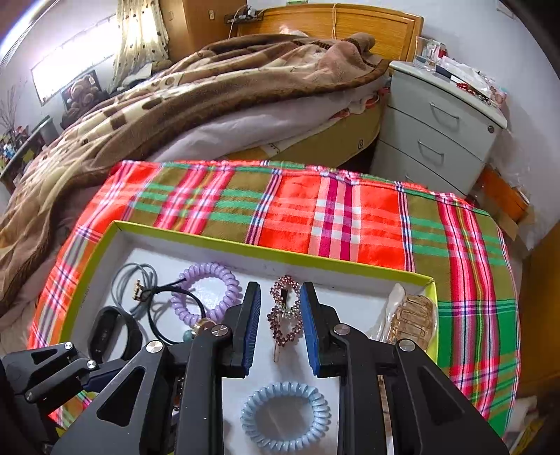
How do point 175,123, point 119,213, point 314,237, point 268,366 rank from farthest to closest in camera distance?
1. point 175,123
2. point 119,213
3. point 314,237
4. point 268,366

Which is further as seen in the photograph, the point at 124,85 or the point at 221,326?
the point at 124,85

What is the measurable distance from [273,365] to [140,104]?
812mm

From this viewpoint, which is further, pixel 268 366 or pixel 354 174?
pixel 354 174

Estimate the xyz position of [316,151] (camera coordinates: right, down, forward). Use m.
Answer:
(0.105, -0.229, 0.551)

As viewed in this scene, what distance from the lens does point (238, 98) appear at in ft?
1.224

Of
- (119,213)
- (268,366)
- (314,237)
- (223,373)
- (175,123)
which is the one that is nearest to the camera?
(223,373)

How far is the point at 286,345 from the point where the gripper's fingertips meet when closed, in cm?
3.7

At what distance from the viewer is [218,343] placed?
71 millimetres

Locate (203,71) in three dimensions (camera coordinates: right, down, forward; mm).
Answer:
(-301, -659, 646)

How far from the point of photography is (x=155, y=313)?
0.144m

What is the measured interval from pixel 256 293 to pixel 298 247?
0.069 m

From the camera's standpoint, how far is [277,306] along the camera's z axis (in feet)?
0.467

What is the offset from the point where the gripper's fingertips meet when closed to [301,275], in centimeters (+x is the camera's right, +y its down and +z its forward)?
(1.5, -0.8, 1.8)

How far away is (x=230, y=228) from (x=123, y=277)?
117 mm

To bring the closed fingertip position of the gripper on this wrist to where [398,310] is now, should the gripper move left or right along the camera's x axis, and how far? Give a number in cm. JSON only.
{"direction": "right", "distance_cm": 6.2}

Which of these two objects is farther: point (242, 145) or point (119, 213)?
point (242, 145)

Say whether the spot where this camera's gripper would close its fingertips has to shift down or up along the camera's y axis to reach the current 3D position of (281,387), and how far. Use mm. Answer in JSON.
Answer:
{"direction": "down", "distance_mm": 57}

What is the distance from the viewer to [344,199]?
0.633 ft

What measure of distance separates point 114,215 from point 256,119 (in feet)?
1.053

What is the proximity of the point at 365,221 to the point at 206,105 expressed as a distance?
388 millimetres

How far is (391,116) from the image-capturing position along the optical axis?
564 millimetres

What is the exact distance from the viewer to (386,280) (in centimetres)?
12.8

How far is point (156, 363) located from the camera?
5.6 cm

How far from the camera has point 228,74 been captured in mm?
633

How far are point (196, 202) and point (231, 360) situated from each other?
0.173 meters

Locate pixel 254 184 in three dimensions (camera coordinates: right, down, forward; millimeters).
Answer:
(-24, -51, 213)
